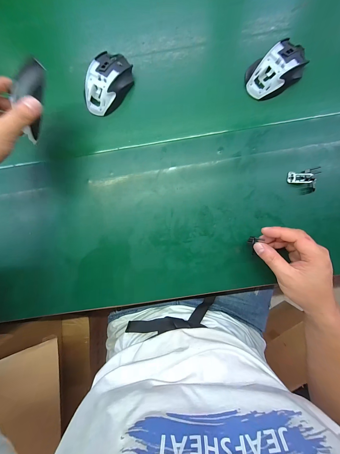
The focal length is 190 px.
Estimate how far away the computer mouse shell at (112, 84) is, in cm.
35.3
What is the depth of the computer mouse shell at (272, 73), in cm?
33.9
